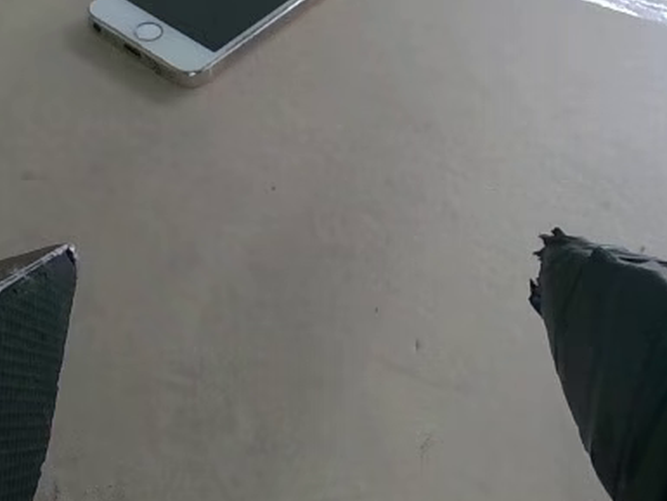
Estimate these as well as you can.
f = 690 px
Q1. how far is it the spot at pixel (586, 207) to the spot at pixel (226, 307)
A) 78 mm
B) 117 mm
A1. B) 117 mm

Q2. how much further is the spot at pixel (49, 103) than the spot at pixel (603, 389) from the cam
A) 82 mm
B) 127 mm
A2. B) 127 mm

Q3. Compare the depth of the spot at pixel (226, 307) and the spot at pixel (305, 115). Which is farther?
A) the spot at pixel (226, 307)
B) the spot at pixel (305, 115)
A3. B) the spot at pixel (305, 115)

Q4. What's the distance from my viewpoint to the spot at pixel (586, 207)?
A) 596 mm
B) 978 mm
C) 363 mm
D) 221 mm
A4. D) 221 mm

Q5. Under 84 mm from the camera, the spot at pixel (395, 331)?
A) Yes
B) No
A5. B) No

Q6. what's the real distance the spot at pixel (49, 103) to the spot at pixel (305, 115)
A) 399 mm
B) 185 mm
C) 86 mm
A6. C) 86 mm

Q7. How far is the spot at pixel (395, 331) to the spot at pixel (603, 389)?
A) 156 mm
B) 96 mm
A7. B) 96 mm

Q8. Along the viewing direction, how far away is the spot at pixel (103, 158)?
A) 62 mm
B) 205 mm
C) 113 mm
A8. B) 205 mm

